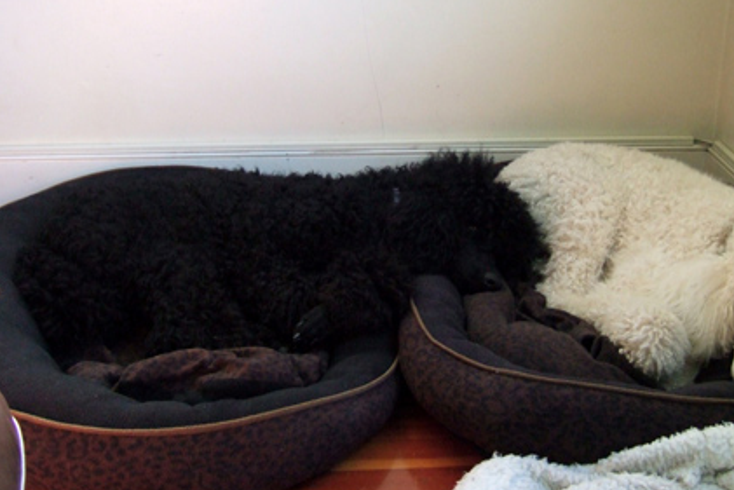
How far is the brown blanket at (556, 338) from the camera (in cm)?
142.6
